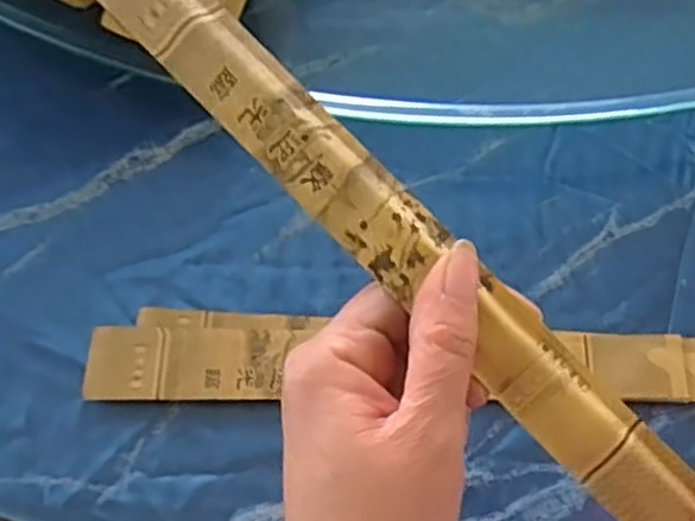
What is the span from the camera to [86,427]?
34.1 cm

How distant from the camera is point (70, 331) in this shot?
0.361 m

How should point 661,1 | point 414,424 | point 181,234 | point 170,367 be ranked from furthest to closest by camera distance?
point 661,1 > point 181,234 > point 170,367 > point 414,424

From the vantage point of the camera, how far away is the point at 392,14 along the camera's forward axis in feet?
1.321

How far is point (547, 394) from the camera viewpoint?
0.727 ft

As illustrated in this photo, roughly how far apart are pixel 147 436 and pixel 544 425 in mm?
188

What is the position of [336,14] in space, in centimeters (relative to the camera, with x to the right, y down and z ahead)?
(-0.4, -13.0, 41.3)

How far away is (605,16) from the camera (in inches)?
16.24

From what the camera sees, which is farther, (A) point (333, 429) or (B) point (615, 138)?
(B) point (615, 138)

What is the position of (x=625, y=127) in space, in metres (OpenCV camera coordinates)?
(0.146, -0.070, 0.388)

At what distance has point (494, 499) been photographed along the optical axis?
12.39 inches

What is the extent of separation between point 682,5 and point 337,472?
353 millimetres

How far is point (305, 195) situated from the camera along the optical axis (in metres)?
0.244

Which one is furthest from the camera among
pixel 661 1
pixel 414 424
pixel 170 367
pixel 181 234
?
pixel 661 1

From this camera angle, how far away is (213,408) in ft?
1.109

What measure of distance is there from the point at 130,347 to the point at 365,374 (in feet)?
0.525

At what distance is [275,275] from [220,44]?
0.132 metres

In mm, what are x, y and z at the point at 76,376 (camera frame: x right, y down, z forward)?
(-120, 53, 351)

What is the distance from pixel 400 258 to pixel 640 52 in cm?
24.5

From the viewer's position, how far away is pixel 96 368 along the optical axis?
0.345 metres

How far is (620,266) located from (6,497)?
294mm

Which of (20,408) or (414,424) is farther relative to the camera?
(20,408)

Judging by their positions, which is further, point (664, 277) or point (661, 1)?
point (661, 1)
